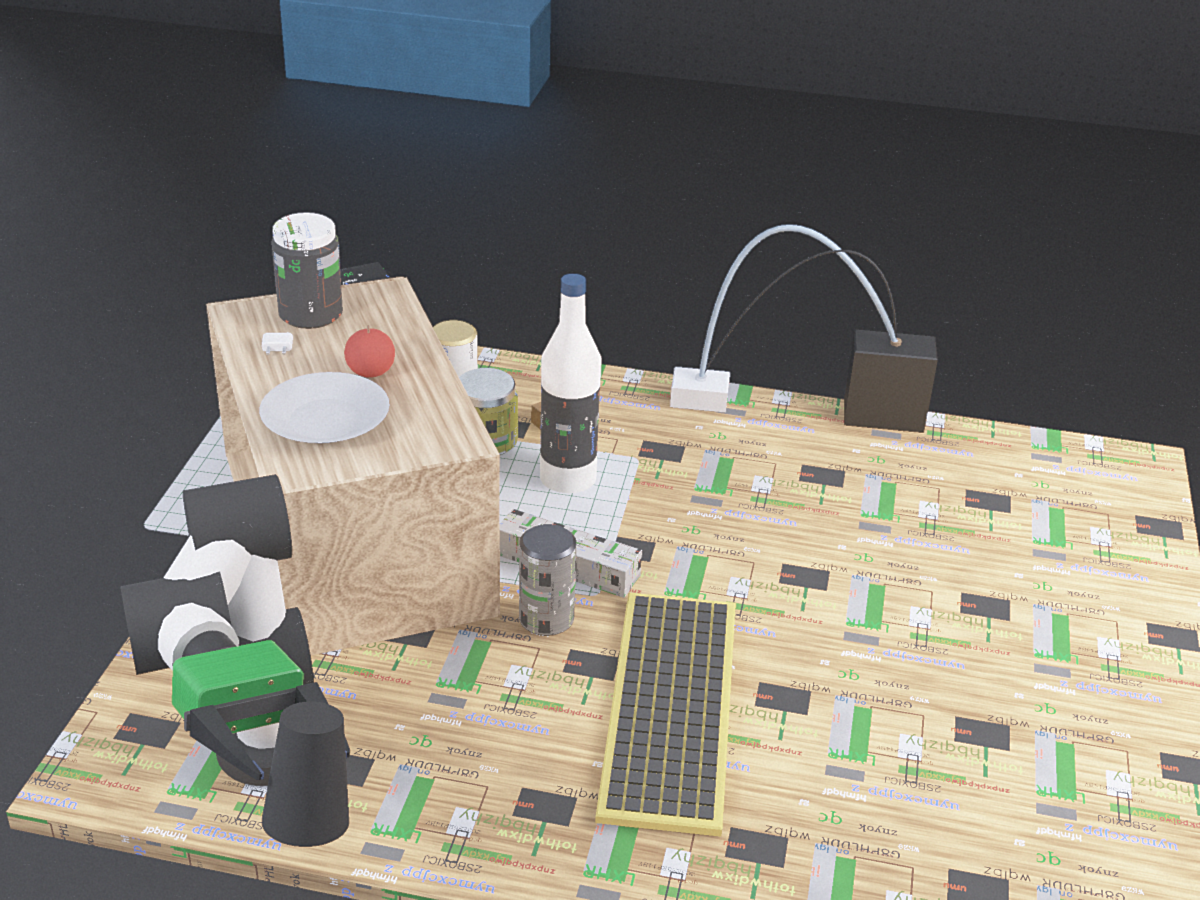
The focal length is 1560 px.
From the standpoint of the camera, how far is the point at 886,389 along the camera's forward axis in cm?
219.0

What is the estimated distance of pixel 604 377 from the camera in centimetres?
231.8

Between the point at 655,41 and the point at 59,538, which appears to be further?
the point at 655,41

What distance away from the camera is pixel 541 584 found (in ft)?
5.896

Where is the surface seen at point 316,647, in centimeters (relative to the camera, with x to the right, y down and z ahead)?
(-32.6, 22.7, 180.0)

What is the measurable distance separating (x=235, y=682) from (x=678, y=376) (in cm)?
102.6

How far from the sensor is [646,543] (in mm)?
1997

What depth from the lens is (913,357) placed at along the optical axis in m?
2.157

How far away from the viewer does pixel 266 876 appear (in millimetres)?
1568

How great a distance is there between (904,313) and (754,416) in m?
1.750

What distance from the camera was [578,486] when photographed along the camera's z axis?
6.807 feet

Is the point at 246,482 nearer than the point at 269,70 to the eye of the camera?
Yes

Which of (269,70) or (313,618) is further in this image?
(269,70)

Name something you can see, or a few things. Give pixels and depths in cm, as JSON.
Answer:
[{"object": "cup", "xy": [308, 777], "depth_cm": 128.4}, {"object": "keyboard", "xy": [669, 717], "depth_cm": 172.3}]

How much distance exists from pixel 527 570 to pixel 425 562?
117 millimetres

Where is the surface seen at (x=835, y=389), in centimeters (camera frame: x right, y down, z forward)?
(54.0, -13.9, 358.8)

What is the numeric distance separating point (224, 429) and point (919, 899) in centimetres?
109.1

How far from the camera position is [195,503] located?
1541mm
